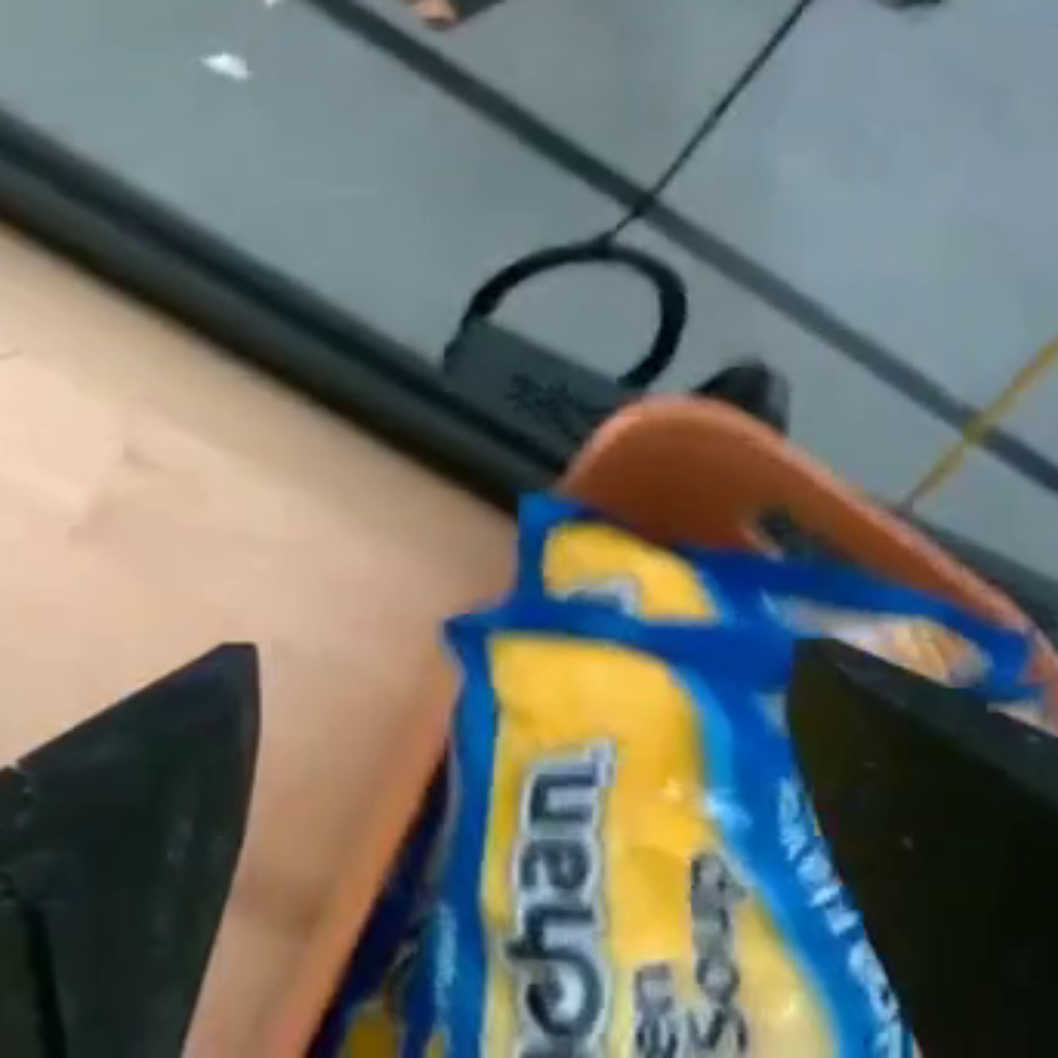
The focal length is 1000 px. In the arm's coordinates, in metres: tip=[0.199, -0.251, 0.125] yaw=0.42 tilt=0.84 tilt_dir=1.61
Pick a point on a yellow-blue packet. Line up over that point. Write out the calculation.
Yellow-blue packet: pixel (630, 828)
Where the gripper would land: (240, 804)
Error right in the image ~ 0.040 m
Error up in the image ~ -0.011 m
Image right, in the arm's axes = (cos(yaw), sin(yaw)) = (cos(0.42), sin(0.42)) = (0.913, 0.408)
Image up, in the arm's axes = (-sin(yaw), cos(yaw)) = (-0.408, 0.913)
Move = error right * image right + error up * image up = 0.040 * (0.913, 0.408) + (-0.011) * (-0.408, 0.913) = (0.041, 0.006) m
New position = tip + move = (0.199, -0.251) + (0.041, 0.006) = (0.240, -0.245) m
Distance to move = sqrt(0.041**2 + 0.006**2) = 0.041 m
Lined up already (within 0.02 m)? 0.041 >= 0.02, so no
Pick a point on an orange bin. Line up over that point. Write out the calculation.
Orange bin: pixel (766, 479)
Where the gripper would land: (240, 804)
Error right in the image ~ 0.092 m
Error up in the image ~ 0.064 m
Image right, in the arm's axes = (cos(yaw), sin(yaw)) = (cos(0.42), sin(0.42)) = (0.913, 0.408)
Image up, in the arm's axes = (-sin(yaw), cos(yaw)) = (-0.408, 0.913)
Move = error right * image right + error up * image up = 0.092 * (0.913, 0.408) + 0.064 * (-0.408, 0.913) = (0.058, 0.096) m
New position = tip + move = (0.199, -0.251) + (0.058, 0.096) = (0.257, -0.155) m
Distance to move = sqrt(0.058**2 + 0.096**2) = 0.112 m
Lined up already (within 0.02 m)? 0.112 >= 0.02, so no
